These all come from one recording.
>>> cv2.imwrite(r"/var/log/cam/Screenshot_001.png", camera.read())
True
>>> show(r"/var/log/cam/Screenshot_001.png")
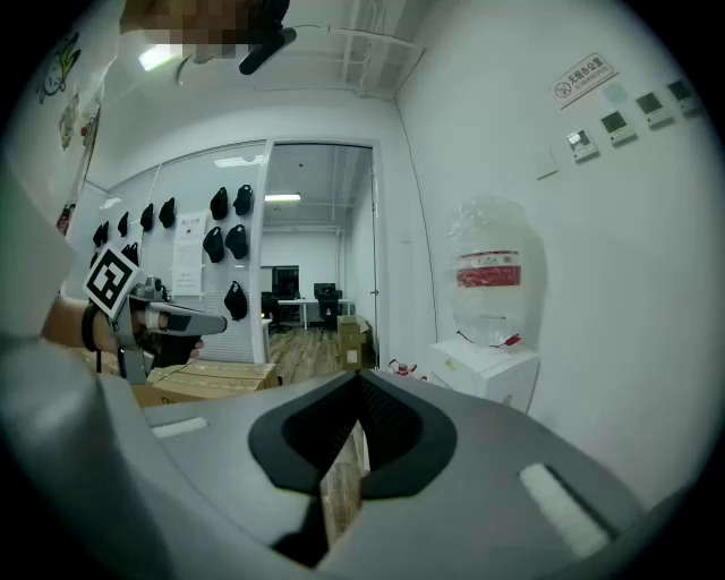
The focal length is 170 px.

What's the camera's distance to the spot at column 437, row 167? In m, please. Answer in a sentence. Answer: Looking through the camera, the spot at column 437, row 167 is about 0.89 metres away.
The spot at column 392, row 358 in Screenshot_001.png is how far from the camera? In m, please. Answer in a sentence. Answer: The spot at column 392, row 358 in Screenshot_001.png lies at roughly 1.25 metres from the camera.
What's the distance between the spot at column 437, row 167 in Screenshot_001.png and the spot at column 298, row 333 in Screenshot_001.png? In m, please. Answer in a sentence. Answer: A string stretched from the spot at column 437, row 167 in Screenshot_001.png to the spot at column 298, row 333 in Screenshot_001.png would measure 4.10 metres.
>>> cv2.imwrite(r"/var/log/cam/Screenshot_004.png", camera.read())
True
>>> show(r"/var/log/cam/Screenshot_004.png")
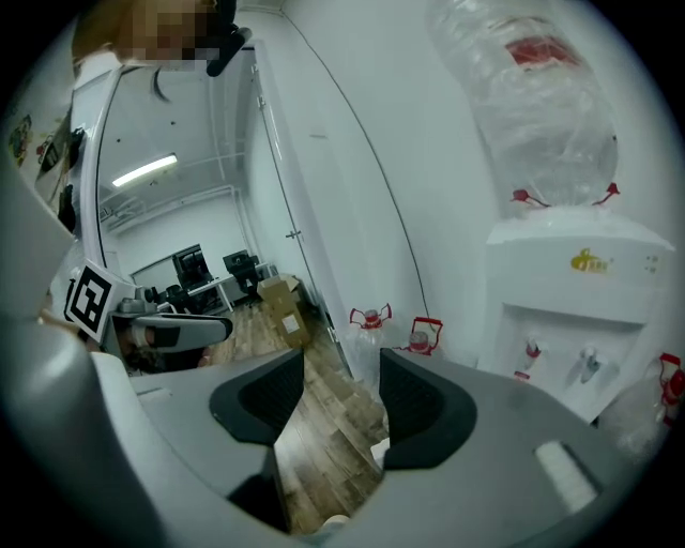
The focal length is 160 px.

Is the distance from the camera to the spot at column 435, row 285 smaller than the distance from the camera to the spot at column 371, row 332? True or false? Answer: true
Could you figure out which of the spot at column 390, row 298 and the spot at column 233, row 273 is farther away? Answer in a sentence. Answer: Of the spot at column 390, row 298 and the spot at column 233, row 273, the one farther from the camera is the spot at column 233, row 273.
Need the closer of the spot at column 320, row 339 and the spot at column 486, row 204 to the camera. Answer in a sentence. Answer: The nearer to the camera, of the spot at column 320, row 339 and the spot at column 486, row 204, is the spot at column 486, row 204.
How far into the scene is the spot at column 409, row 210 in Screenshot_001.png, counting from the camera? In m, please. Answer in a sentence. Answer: The spot at column 409, row 210 in Screenshot_001.png has a depth from the camera of 1.29 metres.
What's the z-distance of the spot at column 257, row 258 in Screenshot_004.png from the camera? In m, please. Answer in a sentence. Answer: The spot at column 257, row 258 in Screenshot_004.png has a depth from the camera of 3.75 metres.
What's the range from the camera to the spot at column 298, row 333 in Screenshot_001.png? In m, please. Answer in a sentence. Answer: The distance from the camera to the spot at column 298, row 333 in Screenshot_001.png is 3.91 metres.
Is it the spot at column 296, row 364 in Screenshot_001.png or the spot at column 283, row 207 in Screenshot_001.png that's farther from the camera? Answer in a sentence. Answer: Between the spot at column 296, row 364 in Screenshot_001.png and the spot at column 283, row 207 in Screenshot_001.png, the one lying at greater depth is the spot at column 283, row 207 in Screenshot_001.png.
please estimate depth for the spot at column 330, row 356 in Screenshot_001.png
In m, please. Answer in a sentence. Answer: The camera sees the spot at column 330, row 356 in Screenshot_001.png at a depth of 2.58 metres.
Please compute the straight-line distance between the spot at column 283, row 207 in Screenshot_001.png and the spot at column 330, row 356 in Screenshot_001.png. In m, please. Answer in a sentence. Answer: Measured point to point, the spot at column 283, row 207 in Screenshot_001.png and the spot at column 330, row 356 in Screenshot_001.png are 3.81 metres apart.
